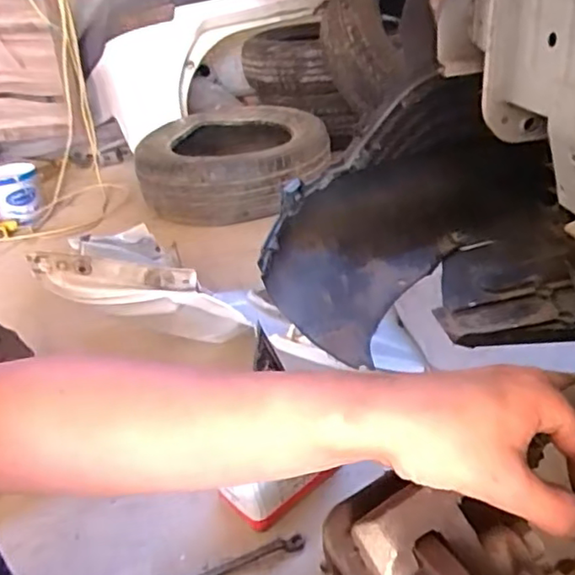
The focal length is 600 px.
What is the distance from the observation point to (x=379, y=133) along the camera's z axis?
0.819 m

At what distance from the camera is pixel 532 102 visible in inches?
26.75

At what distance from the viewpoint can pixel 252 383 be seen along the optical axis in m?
0.315

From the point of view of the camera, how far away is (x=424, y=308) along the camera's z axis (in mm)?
734

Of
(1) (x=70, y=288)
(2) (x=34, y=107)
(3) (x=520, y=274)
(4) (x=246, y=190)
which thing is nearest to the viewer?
(3) (x=520, y=274)

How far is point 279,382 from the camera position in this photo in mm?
309

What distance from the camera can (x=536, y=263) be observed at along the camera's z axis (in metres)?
0.761

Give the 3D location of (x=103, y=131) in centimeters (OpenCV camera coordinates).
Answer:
(-77.0, -66.1, 257.1)

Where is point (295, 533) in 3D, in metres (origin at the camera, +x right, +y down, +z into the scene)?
(0.012, 0.322, 0.800)

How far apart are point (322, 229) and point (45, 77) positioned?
1.693m

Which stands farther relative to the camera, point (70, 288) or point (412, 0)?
point (70, 288)

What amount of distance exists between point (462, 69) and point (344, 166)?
0.673ft

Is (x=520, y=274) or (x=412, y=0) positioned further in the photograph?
(x=412, y=0)

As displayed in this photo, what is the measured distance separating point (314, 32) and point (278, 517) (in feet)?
6.695

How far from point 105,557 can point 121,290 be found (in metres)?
0.402

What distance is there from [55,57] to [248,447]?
212.2 centimetres

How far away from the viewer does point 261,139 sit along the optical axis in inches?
78.53

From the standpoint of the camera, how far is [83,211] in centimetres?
191.1

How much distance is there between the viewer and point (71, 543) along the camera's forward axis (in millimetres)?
862

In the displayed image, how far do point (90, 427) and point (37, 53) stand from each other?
2.074 metres

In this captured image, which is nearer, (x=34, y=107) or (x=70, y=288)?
(x=70, y=288)

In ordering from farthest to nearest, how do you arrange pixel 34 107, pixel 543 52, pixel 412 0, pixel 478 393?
pixel 34 107
pixel 412 0
pixel 543 52
pixel 478 393

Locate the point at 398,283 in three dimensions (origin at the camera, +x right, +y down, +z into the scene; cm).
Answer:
(14.4, -0.5, 76.6)
